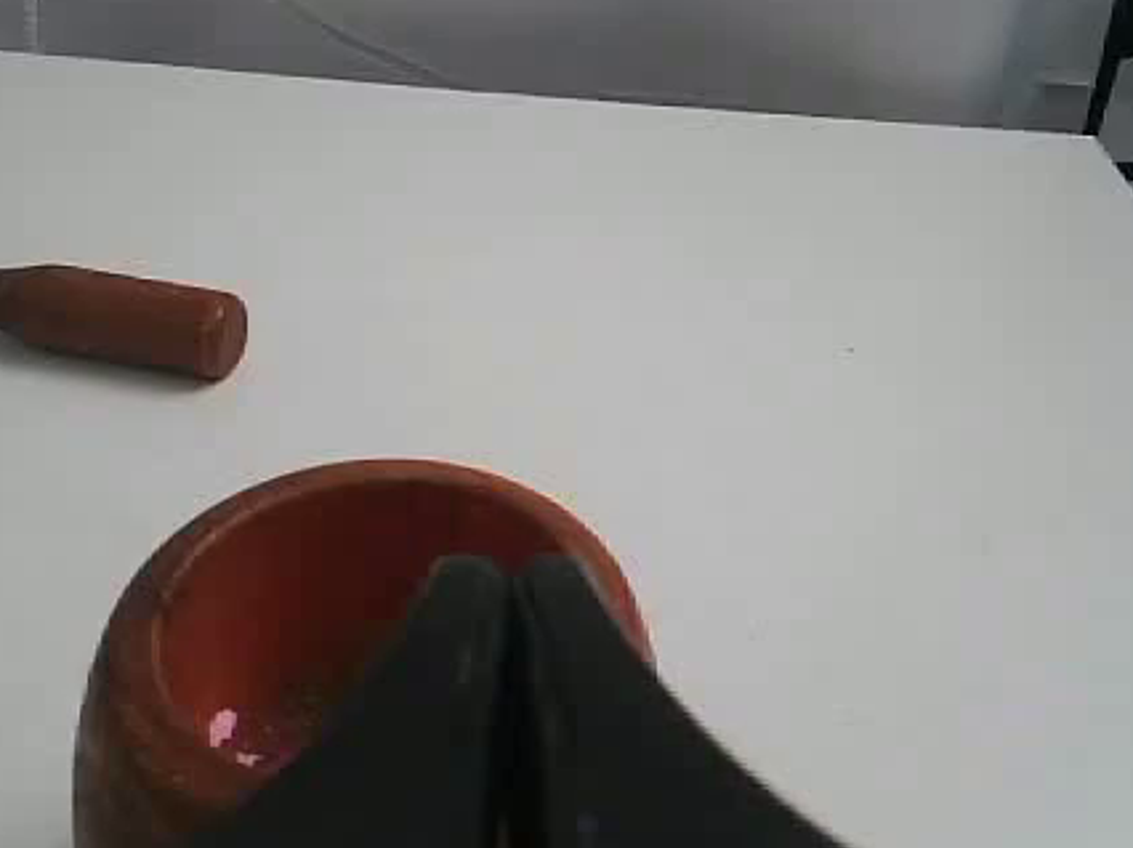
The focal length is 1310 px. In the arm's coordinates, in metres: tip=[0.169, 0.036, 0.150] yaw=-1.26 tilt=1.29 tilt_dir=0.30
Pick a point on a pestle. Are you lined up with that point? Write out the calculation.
Pestle: at (49, 309)
Going straight down, the gripper lands: below the image
Gap right in the image ≈ -0.144 m
Gap up in the image ≈ 0.304 m
Image right, in the arm's axes = (cos(yaw), sin(yaw)) = (cos(-1.26), sin(-1.26)) = (0.306, -0.952)
Image up, in the arm's axes = (-sin(yaw), cos(yaw)) = (0.952, 0.306)
Move = gap right × image right + gap up × image up = -0.144 × (0.306, -0.952) + 0.304 × (0.952, 0.306) = (0.245, 0.230) m
Target = tip + move = (0.169, 0.036) + (0.245, 0.230) = (0.414, 0.266) m
Distance to move = √(0.245² + 0.230²) = 0.336 m
Lined up (within 0.02 m)? 0.336 ≥ 0.02, so no
